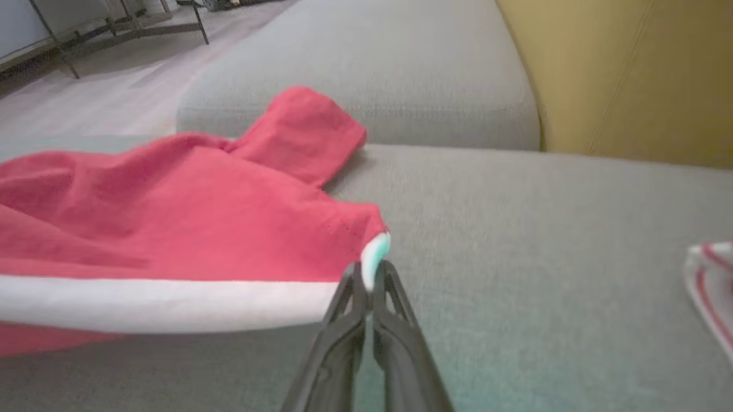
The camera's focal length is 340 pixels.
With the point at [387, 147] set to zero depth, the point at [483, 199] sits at -0.073 m.
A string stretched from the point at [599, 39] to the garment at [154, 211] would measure 0.453 m.
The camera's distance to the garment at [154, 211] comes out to 0.180 m.
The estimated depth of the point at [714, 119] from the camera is 0.343 m.
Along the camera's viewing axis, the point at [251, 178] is 0.172 m out.
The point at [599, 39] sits 0.376 m from the camera.
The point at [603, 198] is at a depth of 0.232 m.
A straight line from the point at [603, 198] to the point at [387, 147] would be 0.170 m long.
